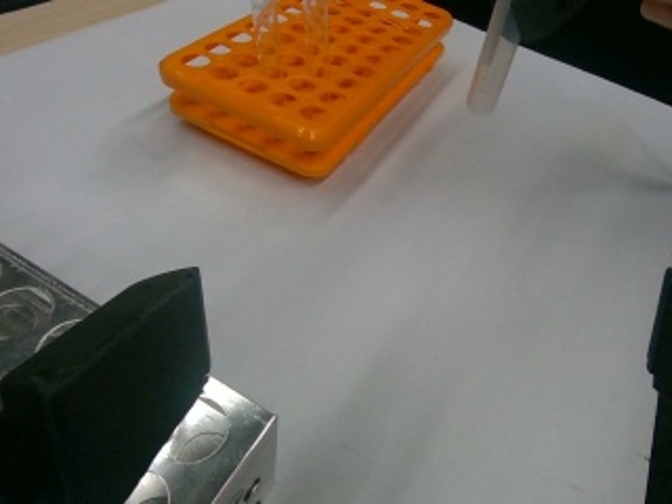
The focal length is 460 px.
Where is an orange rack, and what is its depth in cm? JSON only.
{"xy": [292, 99], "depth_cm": 29.0}
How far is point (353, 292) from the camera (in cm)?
26.0
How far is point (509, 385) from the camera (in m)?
0.24
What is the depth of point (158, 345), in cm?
7.2
